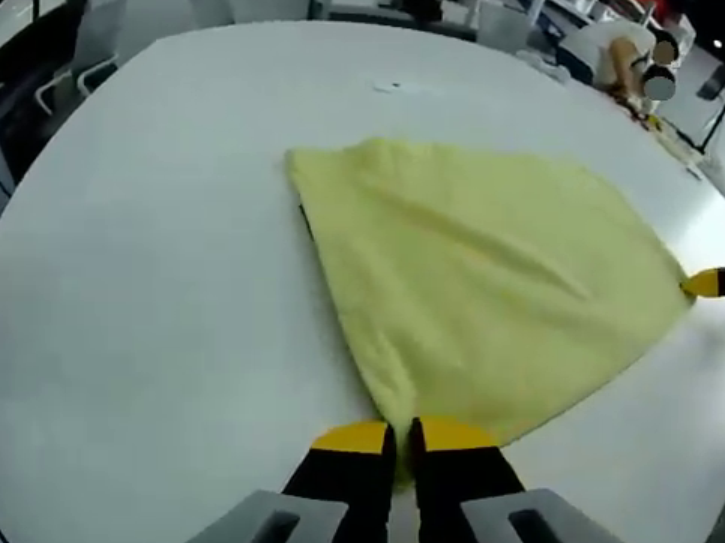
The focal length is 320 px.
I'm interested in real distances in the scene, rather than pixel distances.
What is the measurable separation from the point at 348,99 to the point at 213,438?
1.081 ft

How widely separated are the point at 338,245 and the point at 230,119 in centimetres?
19.5

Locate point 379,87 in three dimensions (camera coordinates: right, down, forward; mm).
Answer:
(14, -227, 347)

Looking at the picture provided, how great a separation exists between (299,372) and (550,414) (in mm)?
121

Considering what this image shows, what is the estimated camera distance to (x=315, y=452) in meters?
0.083

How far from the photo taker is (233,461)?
0.105 m

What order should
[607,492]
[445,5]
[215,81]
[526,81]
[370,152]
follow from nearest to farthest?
[607,492] < [370,152] < [215,81] < [526,81] < [445,5]

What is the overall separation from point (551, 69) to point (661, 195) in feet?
2.320

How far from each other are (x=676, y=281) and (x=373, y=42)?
658 millimetres

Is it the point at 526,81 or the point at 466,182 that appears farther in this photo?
the point at 526,81

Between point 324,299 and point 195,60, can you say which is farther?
point 195,60

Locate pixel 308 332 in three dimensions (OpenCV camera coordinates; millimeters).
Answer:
(-26, 28, 145)

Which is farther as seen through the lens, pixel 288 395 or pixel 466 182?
pixel 466 182

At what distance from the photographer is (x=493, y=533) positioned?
0.147 feet

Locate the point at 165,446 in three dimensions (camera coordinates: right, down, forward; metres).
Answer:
(-0.087, 0.072, 0.102)

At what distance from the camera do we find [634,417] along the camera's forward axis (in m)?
0.126

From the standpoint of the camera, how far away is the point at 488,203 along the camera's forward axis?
0.689ft

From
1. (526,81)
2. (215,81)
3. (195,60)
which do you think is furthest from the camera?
(526,81)

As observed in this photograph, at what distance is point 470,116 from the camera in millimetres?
337

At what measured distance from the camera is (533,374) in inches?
5.25

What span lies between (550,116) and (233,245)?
534mm

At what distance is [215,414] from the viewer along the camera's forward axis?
0.115m

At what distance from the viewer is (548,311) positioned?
0.511 ft
